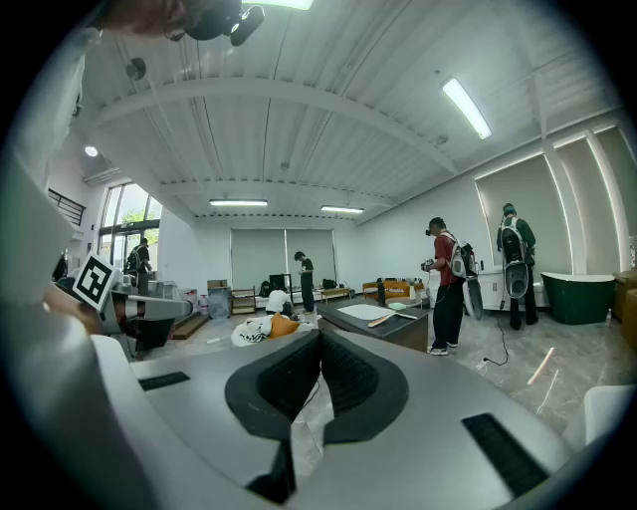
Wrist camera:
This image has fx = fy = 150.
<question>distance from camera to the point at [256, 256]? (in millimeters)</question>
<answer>Approximately 4626 millimeters.</answer>
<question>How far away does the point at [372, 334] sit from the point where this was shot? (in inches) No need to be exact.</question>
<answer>Approximately 27 inches.</answer>
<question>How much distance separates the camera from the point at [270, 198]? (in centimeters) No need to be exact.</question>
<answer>Approximately 356 centimeters.</answer>
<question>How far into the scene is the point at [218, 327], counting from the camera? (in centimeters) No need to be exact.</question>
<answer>Approximately 280 centimeters.</answer>
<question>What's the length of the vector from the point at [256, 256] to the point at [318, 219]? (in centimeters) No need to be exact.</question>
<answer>Approximately 250 centimeters.</answer>
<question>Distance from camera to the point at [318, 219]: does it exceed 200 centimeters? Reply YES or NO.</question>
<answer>YES.</answer>
